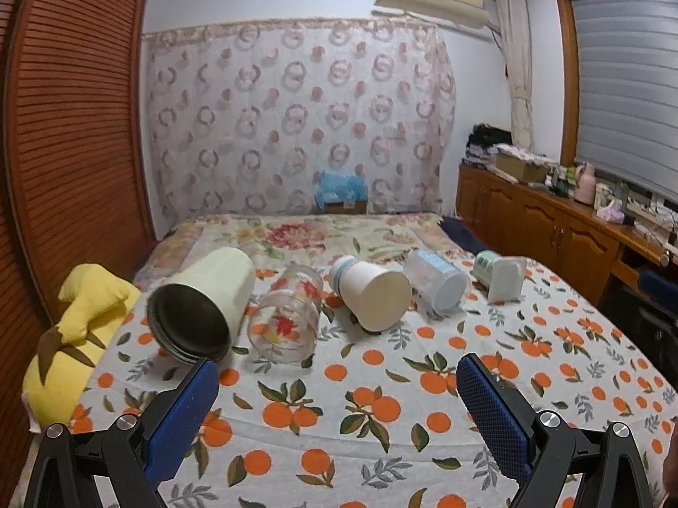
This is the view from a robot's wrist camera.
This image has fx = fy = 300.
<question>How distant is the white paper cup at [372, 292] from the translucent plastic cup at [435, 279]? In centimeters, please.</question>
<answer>8.8 centimeters</answer>
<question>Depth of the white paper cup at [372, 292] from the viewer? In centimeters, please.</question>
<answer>29.4 centimeters</answer>
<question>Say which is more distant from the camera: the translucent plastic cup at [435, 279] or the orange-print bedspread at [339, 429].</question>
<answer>the translucent plastic cup</answer>
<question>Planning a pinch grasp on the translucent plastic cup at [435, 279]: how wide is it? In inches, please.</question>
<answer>2.1 inches</answer>
